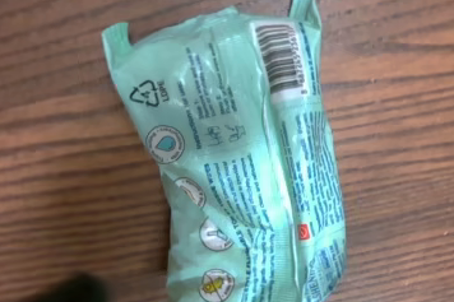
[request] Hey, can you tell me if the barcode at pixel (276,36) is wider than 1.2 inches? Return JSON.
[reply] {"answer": false}
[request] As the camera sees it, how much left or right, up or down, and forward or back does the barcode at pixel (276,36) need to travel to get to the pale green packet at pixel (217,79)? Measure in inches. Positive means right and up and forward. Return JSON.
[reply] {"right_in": -0.8, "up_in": -0.6, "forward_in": -0.2}
